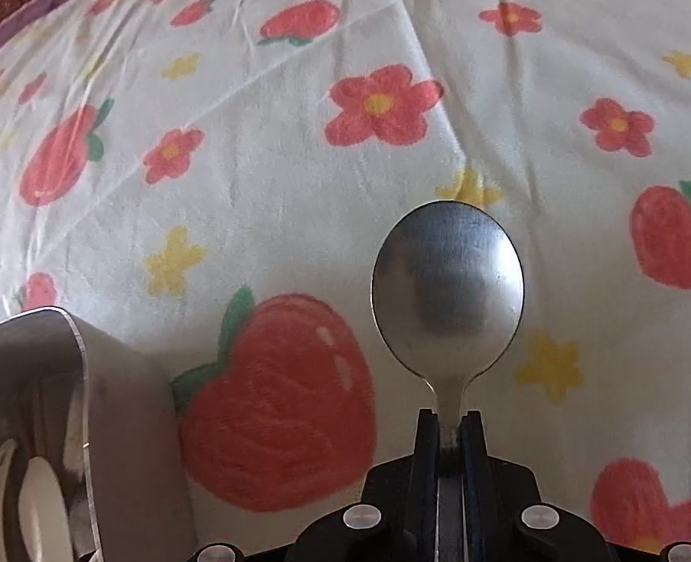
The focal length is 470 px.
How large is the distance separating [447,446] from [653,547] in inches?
3.27

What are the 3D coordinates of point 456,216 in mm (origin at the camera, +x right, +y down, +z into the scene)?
(31, -18, 129)

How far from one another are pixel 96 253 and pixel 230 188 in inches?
3.09

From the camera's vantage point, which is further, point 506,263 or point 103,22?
point 103,22

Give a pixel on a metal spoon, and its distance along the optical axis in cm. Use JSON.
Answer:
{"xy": [446, 285], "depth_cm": 12.9}

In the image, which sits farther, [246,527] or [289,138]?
[289,138]

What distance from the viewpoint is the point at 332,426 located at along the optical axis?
153mm

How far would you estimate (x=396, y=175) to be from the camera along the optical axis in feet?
0.621

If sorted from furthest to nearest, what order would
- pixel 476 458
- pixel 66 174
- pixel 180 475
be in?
1. pixel 66 174
2. pixel 180 475
3. pixel 476 458

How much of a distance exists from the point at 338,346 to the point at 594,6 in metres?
0.245

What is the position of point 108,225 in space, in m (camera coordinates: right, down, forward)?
(-0.123, -0.029, 0.218)

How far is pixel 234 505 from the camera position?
0.149 meters

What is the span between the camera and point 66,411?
0.583ft

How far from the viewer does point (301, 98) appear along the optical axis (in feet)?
0.728

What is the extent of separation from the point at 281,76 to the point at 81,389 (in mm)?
179

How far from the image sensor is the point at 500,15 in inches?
8.85

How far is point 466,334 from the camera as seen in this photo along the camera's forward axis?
0.127 m

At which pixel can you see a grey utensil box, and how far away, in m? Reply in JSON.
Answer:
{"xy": [61, 462], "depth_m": 0.169}

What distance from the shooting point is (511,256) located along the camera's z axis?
0.414 feet
